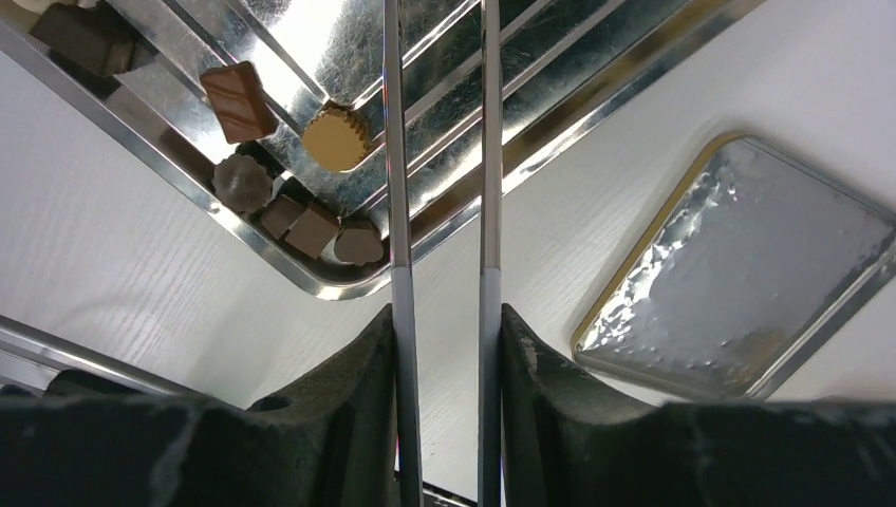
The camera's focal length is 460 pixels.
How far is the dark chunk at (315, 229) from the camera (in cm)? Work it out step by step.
Real size ≈ 2.6 cm
Edge pixels: (300, 250), (328, 212)
Apparent size = √((328 - 300)² + (250 - 212)²) = 47 px
Distance = focal length × real size / apparent size = 460 × 2.6 / 47 = 25.4 cm
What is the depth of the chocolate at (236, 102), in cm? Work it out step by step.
Real size ≈ 2.3 cm
Edge pixels: (214, 112), (261, 93)
Apparent size = √((261 - 214)² + (112 - 93)²) = 51 px
Distance = focal length × real size / apparent size = 460 × 2.3 / 51 = 20.7 cm
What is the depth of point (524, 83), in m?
0.233
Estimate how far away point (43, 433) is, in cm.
3.3
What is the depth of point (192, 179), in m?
0.230
